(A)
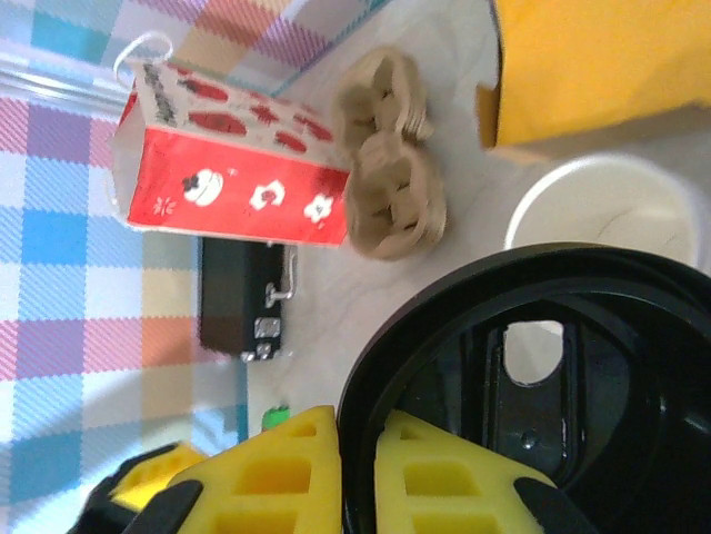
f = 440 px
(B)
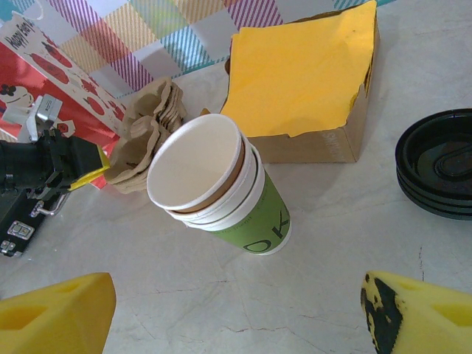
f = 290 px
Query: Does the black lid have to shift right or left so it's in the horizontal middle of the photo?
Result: Left.
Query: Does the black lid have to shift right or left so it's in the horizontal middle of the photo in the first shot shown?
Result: Left.
